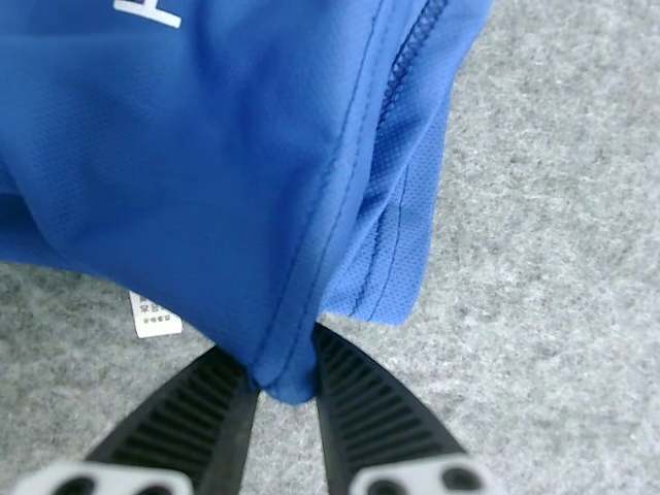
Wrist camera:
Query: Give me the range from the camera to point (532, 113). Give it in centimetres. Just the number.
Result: 15.2
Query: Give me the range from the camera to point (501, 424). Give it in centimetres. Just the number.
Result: 15.6
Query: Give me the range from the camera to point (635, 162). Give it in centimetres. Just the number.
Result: 15.3
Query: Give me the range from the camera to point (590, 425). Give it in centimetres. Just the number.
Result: 15.7
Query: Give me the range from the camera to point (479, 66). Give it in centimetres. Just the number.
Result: 15.1
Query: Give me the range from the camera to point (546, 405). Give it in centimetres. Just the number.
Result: 15.6
